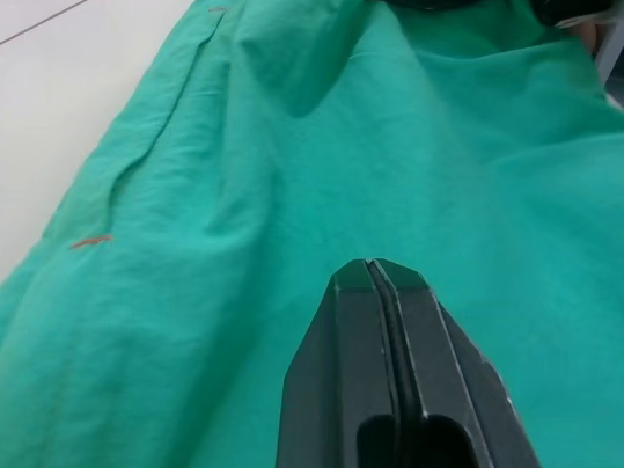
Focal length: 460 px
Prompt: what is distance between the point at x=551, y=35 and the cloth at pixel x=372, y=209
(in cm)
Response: About 13.2 centimetres.

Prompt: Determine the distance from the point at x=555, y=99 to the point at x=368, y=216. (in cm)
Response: About 10.1 centimetres apart.

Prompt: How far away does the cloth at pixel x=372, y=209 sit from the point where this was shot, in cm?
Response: I'd estimate 12.1 centimetres.

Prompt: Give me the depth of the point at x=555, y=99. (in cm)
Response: About 16.7 centimetres.

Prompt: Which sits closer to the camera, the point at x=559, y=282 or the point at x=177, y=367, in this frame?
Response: That would be the point at x=177, y=367.

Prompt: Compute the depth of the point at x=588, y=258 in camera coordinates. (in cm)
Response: About 12.0 centimetres from the camera.

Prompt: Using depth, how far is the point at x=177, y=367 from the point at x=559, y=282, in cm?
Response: ~9.7 centimetres

